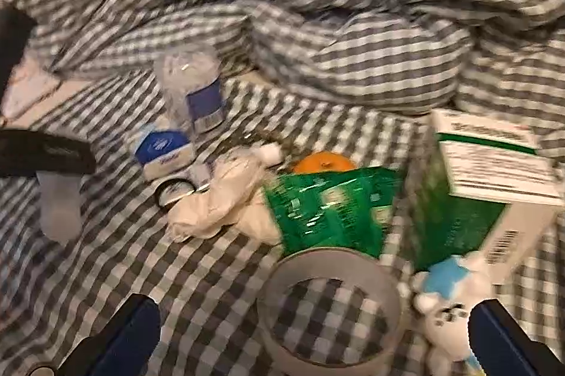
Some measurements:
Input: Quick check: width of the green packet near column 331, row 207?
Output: 4.9 centimetres.
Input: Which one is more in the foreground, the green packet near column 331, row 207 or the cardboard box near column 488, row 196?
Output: The cardboard box.
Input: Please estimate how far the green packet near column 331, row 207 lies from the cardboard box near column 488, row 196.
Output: 10.0 centimetres.
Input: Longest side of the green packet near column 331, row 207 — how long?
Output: 8.3 centimetres.
